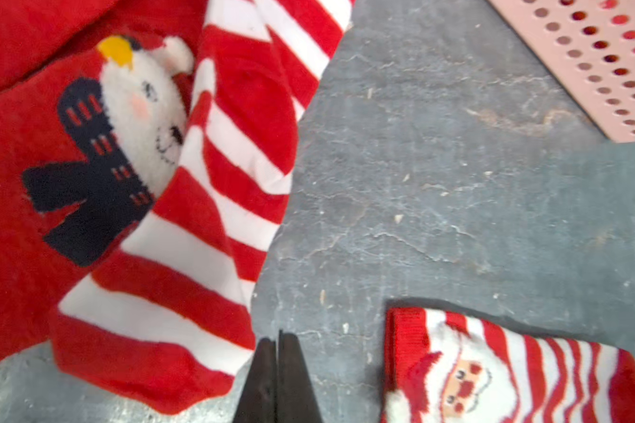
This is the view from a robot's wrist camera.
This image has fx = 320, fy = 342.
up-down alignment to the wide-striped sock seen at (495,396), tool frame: Down: 10 centimeters.
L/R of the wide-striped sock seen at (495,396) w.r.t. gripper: Right.
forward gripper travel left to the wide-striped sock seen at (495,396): 5 centimeters.
